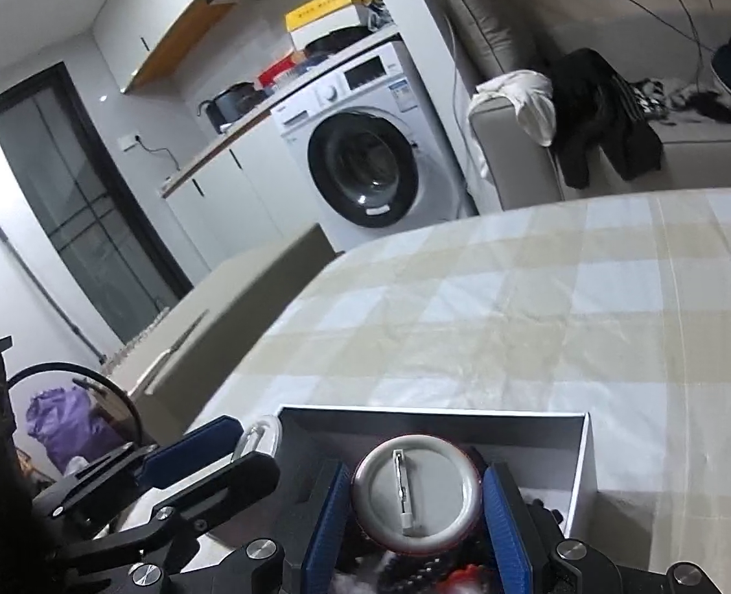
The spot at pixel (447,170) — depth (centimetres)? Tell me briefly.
The depth is 132.8 centimetres.
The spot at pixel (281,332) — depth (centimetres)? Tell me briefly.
The depth is 51.9 centimetres.
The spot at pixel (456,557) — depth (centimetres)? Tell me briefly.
The depth is 14.4 centimetres.
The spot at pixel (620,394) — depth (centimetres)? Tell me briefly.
The depth is 20.1 centimetres.
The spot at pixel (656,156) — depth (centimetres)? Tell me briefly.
The depth is 76.7 centimetres.
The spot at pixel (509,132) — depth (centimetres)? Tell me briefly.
The depth is 95.5 centimetres.
